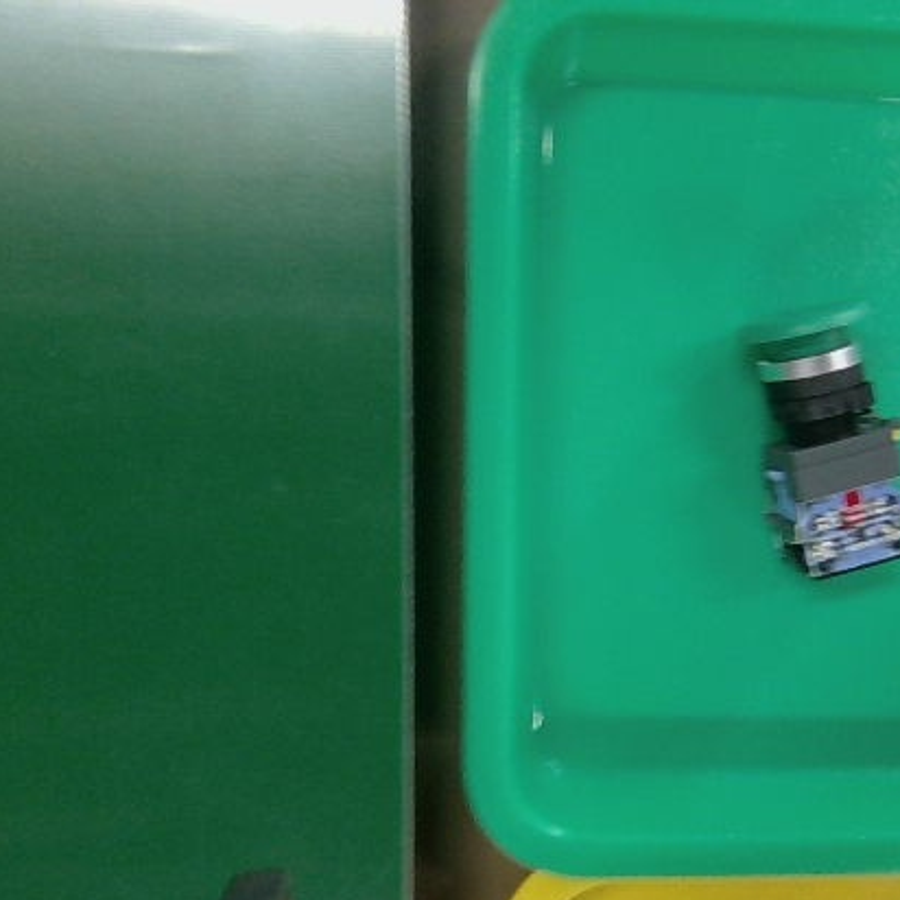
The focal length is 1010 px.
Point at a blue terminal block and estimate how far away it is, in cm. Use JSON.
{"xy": [844, 512], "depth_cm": 29.3}
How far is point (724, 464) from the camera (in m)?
0.32
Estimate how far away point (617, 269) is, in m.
0.31
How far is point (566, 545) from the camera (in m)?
0.32
